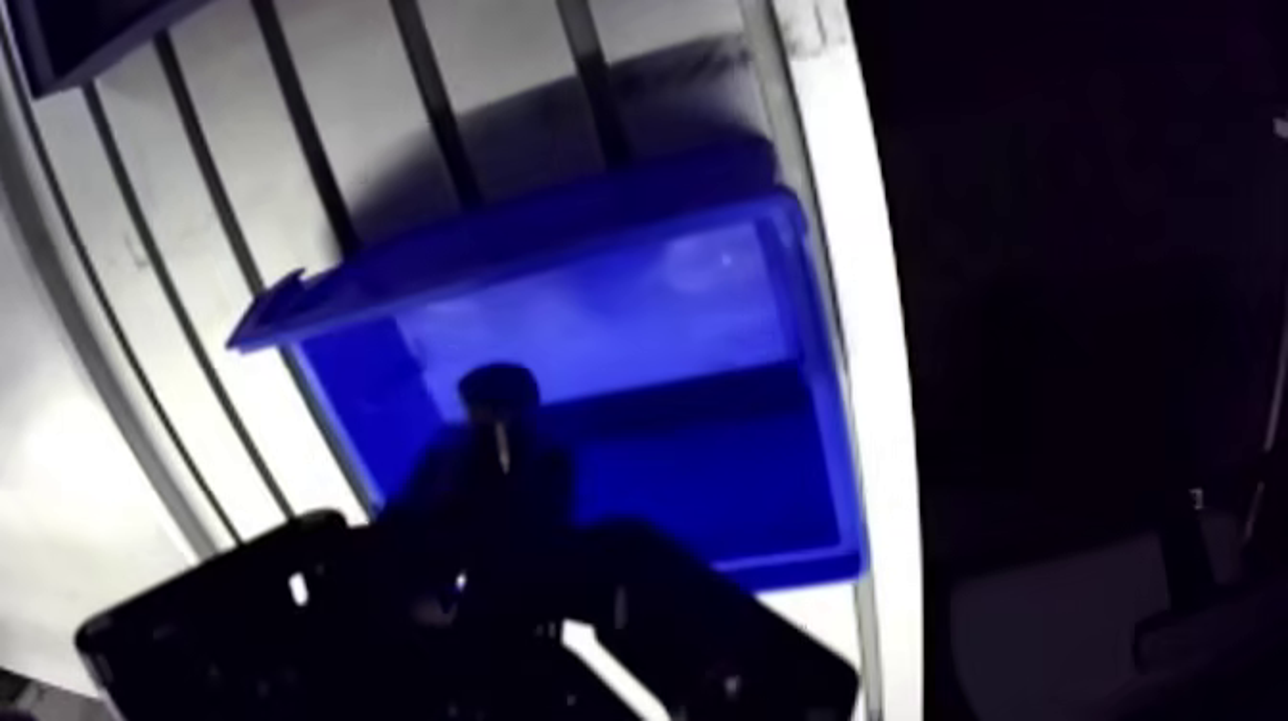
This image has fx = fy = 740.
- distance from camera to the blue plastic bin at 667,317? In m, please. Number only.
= 0.232
